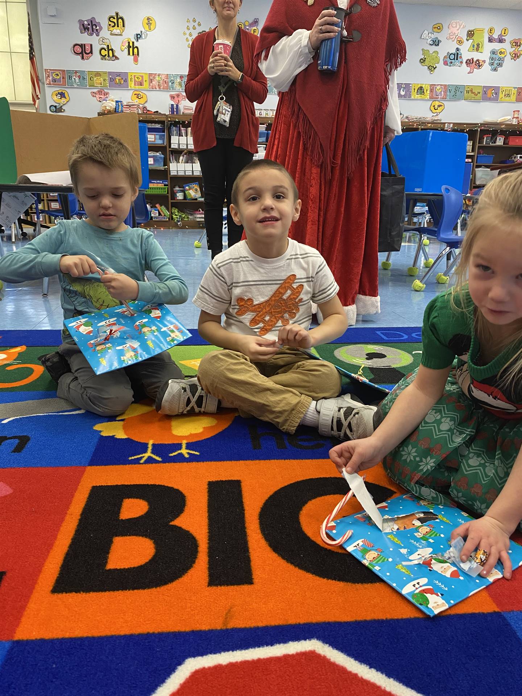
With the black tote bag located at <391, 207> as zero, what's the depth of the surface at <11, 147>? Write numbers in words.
fifty-three centimetres

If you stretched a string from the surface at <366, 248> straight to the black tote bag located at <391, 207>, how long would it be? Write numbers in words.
twenty-two centimetres

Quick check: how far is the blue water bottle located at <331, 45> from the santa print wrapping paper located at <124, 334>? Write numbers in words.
one hundred twenty-eight centimetres

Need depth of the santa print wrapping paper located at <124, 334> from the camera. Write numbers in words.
one hundred eighty-eight centimetres

